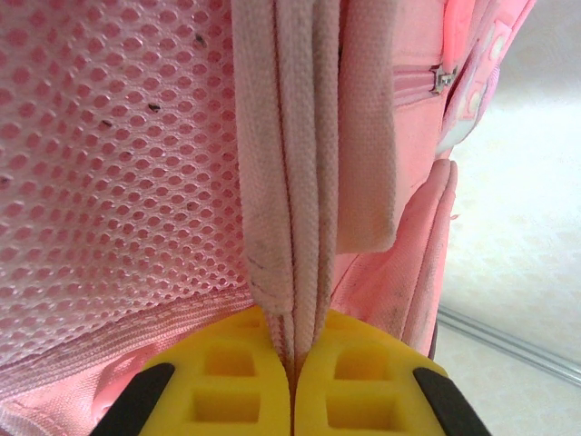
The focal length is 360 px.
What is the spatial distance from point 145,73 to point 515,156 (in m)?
0.531

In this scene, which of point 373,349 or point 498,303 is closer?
point 373,349

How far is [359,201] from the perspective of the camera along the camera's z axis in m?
0.085

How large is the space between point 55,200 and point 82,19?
0.114ft

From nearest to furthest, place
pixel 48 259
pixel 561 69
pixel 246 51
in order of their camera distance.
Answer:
pixel 246 51 → pixel 48 259 → pixel 561 69

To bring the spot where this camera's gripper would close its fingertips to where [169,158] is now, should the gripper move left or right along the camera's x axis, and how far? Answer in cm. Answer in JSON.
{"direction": "left", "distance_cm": 2.8}

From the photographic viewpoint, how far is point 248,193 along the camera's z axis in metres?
0.063

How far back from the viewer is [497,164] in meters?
0.502

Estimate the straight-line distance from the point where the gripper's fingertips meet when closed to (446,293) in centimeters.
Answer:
80.7

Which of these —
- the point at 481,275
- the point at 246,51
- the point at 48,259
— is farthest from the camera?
the point at 481,275

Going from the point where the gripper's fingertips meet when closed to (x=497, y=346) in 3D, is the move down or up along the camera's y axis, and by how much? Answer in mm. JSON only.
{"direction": "down", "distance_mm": 263}

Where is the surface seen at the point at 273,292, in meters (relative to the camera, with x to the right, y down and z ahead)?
(-0.003, 0.014, 0.066)

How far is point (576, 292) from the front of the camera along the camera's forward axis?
58.2 cm

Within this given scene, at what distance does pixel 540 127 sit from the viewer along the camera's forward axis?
43.2 centimetres

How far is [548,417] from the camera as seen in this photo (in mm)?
711

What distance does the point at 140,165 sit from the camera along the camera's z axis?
78 millimetres

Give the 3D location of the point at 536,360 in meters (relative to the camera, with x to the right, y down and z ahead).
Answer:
(0.532, 0.309, 0.755)

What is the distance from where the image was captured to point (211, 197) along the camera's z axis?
8.9 centimetres

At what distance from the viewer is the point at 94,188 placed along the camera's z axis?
0.077 m

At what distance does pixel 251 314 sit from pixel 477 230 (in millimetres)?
626

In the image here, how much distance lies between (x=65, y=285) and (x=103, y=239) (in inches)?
0.51

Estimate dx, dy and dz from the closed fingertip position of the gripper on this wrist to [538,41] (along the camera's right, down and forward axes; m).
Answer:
(0.264, -0.215, 0.278)

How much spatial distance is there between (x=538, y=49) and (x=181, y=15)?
448 millimetres

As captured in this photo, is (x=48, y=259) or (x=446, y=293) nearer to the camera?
(x=48, y=259)

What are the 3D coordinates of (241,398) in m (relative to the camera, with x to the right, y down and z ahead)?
(-0.008, 0.030, 0.058)

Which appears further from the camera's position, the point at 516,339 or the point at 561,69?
the point at 516,339
